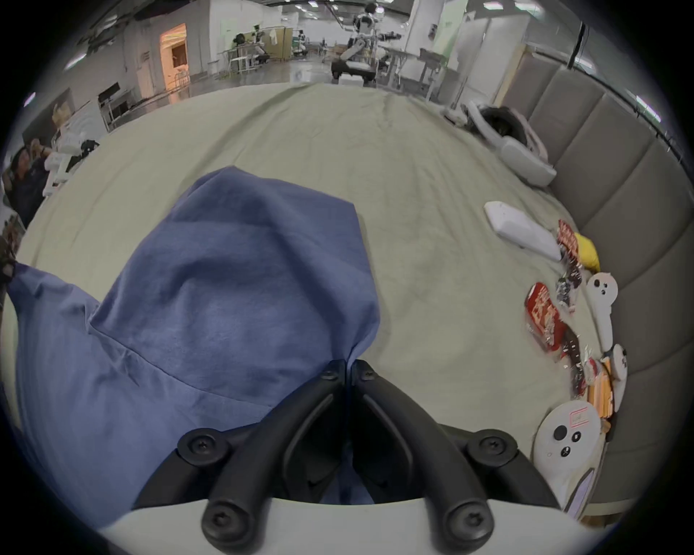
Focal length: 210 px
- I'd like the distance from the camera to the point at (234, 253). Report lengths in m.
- approx. 0.122 m
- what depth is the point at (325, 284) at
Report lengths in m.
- approx. 0.118 m
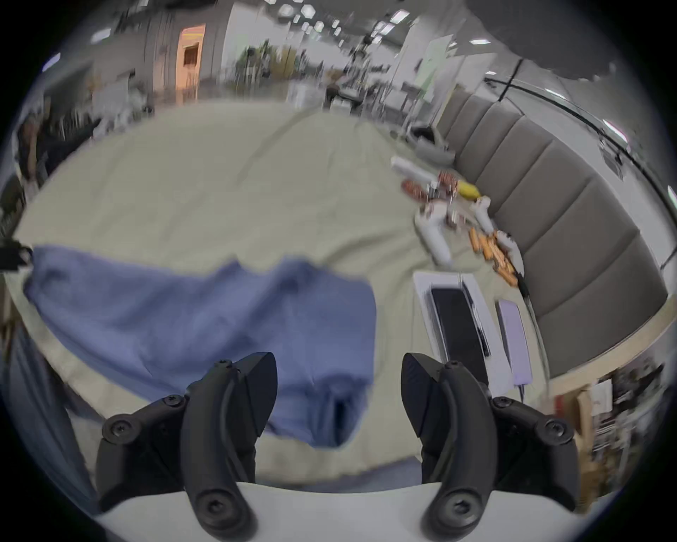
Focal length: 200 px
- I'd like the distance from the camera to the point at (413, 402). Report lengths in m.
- approx. 0.086 m
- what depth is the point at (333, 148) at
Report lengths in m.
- approx. 0.464 m
